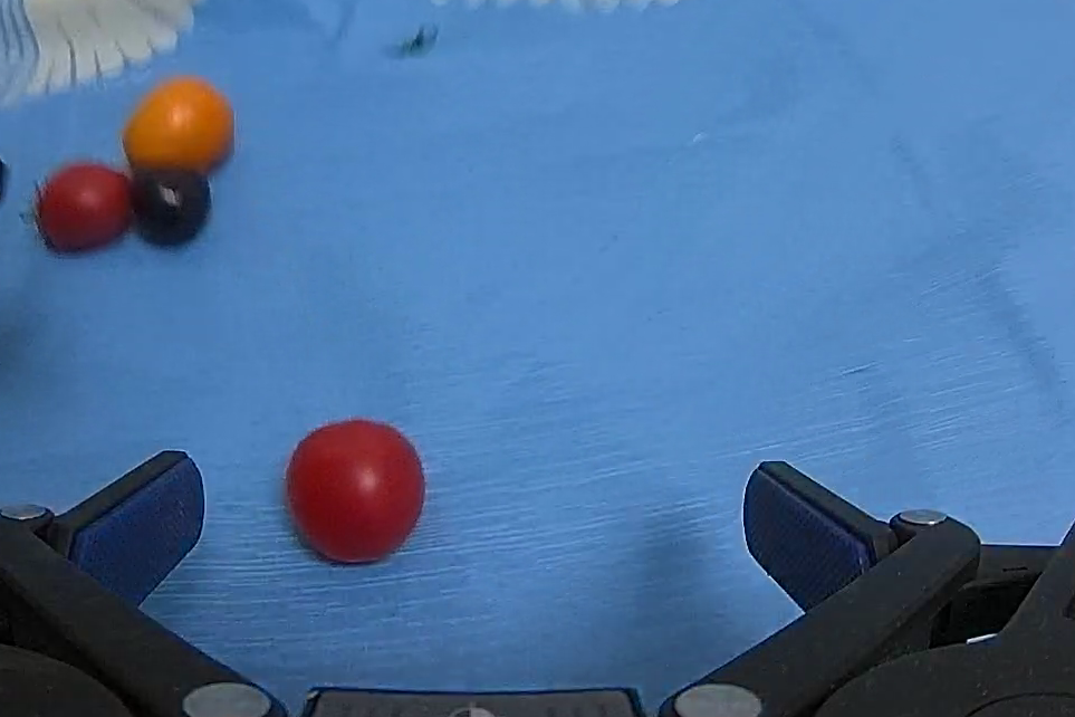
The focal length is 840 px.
Q1. The red fruit at (356, 486) — how wide is it in reality?
A1. roughly 31 mm

Q2. How far into the scene is the red fruit at (356, 486), counting from the camera?
A2. Depth: 174 mm.

